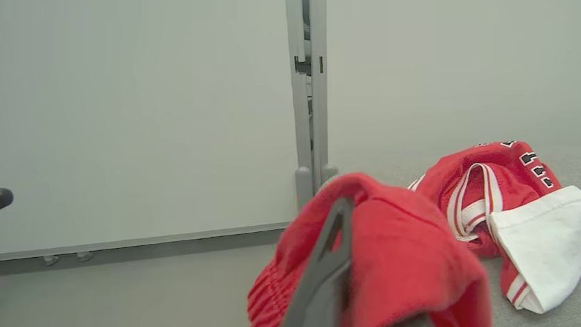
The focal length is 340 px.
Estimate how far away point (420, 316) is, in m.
0.068
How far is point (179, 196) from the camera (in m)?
0.833
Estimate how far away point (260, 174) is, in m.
0.852
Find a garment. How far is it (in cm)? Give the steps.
Position in the image: (531, 221)
Edges: (465, 150), (579, 278)
Span in the image = √((579 − 465)² + (278 − 150)²) = 171 px
Physical span ≈ 16.6 cm
Depth = focal length × physical span ÷ span in the image = 340 × 16.6 ÷ 171 = 33.0 cm
